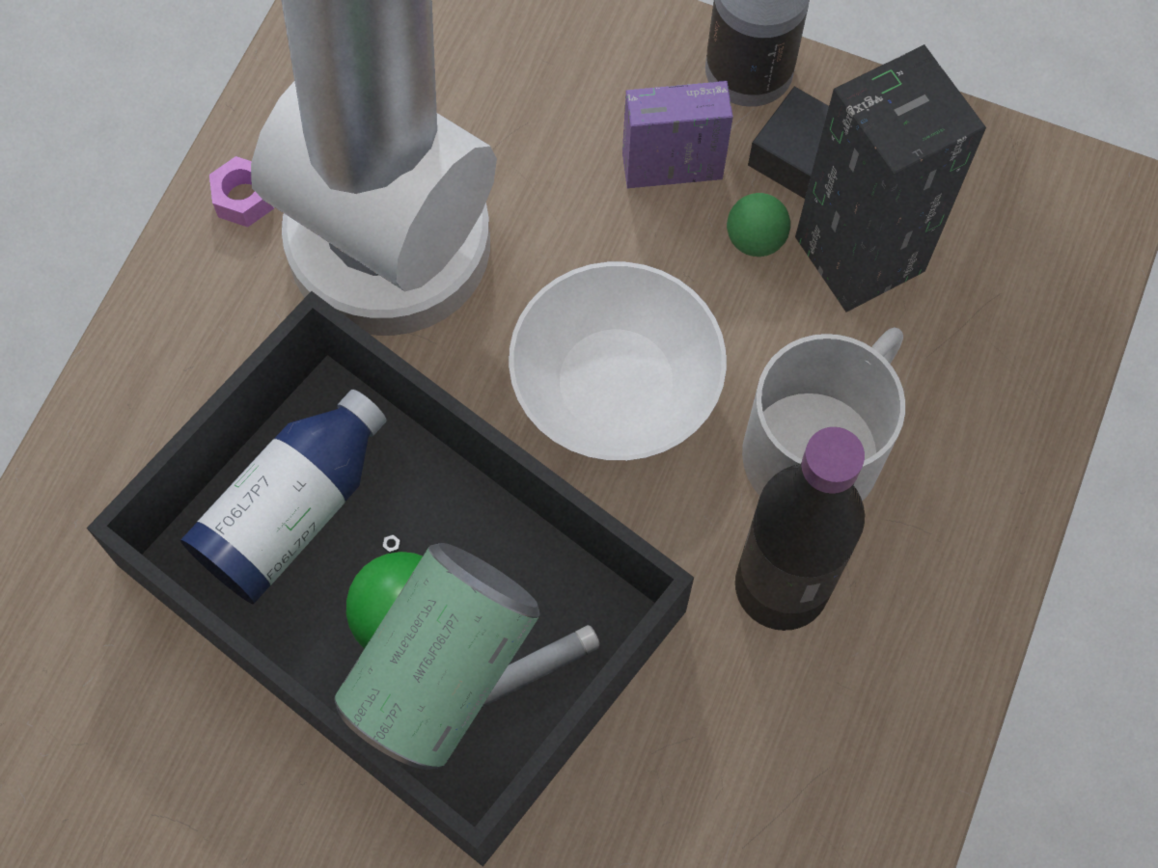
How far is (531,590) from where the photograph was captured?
3.548 feet

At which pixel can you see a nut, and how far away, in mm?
(234,207), 1160 mm

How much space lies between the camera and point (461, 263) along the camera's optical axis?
1130 mm

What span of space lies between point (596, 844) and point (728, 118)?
46.8 cm

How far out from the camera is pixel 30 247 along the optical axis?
2.169 m

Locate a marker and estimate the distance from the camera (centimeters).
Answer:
(544, 662), 104.9 centimeters

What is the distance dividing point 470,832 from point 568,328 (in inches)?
13.71

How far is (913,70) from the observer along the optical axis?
101.0 centimetres

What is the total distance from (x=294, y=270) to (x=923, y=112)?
0.416 m

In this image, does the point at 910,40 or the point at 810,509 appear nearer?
the point at 810,509

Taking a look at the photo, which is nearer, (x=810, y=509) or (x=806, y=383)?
(x=810, y=509)

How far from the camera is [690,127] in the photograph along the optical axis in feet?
3.690

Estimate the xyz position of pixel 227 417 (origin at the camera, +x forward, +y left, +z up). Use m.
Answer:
(1.068, 0.218, 0.010)

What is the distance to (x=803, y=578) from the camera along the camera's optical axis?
3.185ft

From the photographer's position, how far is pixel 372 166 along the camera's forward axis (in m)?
1.006

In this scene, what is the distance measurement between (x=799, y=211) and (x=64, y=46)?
1.421m

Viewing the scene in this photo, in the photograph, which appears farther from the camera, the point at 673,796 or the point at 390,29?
the point at 673,796

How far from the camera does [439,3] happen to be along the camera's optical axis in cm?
124.6

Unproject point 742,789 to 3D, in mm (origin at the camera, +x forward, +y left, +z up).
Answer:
(1040, -99, -215)
